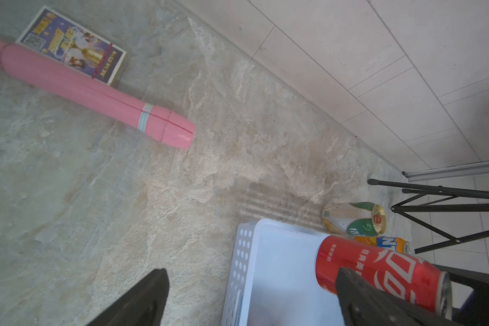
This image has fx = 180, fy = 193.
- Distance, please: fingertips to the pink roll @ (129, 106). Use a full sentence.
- The straight-line distance between the gripper tips and the pink roll @ (129, 106) is 238mm.
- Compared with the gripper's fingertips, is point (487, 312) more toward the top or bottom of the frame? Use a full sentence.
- Point (487, 312) is nearer the bottom of the frame than the gripper's fingertips.
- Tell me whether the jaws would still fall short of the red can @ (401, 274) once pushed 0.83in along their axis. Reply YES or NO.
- YES
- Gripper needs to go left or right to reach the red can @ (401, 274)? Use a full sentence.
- With respect to the fingers, the red can @ (401, 274) is located on the right.
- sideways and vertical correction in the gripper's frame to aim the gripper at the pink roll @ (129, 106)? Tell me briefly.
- Shift 154mm to the left and 53mm up.
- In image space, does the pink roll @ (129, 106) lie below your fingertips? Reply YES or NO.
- NO.
